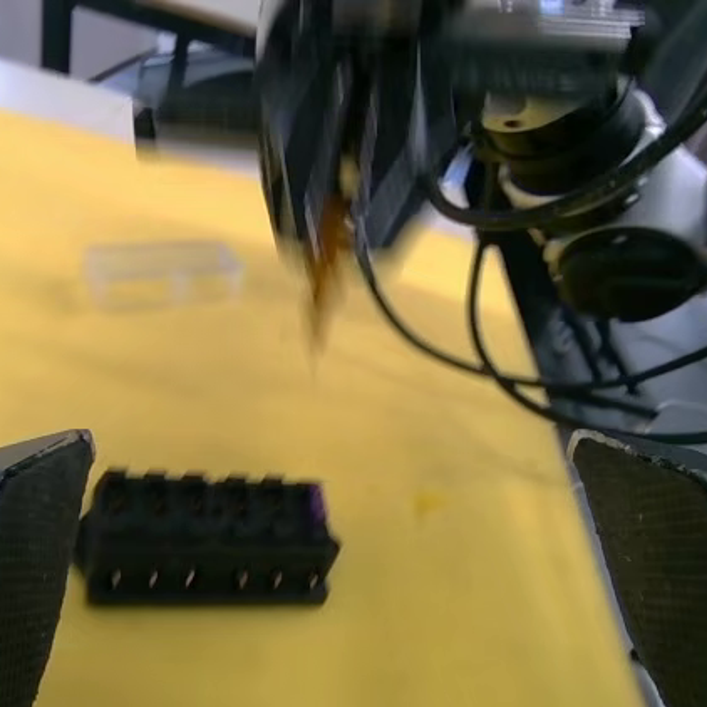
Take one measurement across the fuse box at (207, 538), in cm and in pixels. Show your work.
Actual size: about 4.6 cm
Edges: (207, 476), (207, 605)
Apparent size = 605 - 476 = 129 px
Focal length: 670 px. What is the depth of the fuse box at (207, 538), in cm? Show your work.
Distance from the camera = focal length * actual size / apparent size = 670 * 4.6 / 129 = 23.9 cm
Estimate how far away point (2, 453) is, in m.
0.085
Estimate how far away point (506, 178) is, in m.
0.307
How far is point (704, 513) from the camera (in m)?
0.071
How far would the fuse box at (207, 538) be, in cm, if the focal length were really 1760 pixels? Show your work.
Distance from the camera = focal length * actual size / apparent size = 1760 * 4.6 / 129 = 62.8 cm
